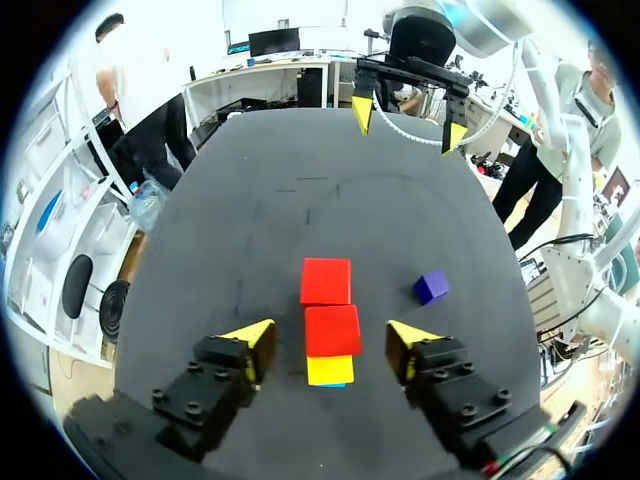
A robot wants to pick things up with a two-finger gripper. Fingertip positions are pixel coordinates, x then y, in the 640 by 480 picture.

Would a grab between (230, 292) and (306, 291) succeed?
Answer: No

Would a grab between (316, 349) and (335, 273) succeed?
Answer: No

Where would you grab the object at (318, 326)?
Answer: [[289, 318], [363, 312]]

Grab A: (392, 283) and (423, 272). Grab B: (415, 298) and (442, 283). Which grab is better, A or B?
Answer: B

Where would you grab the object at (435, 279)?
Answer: [[402, 273], [452, 289]]

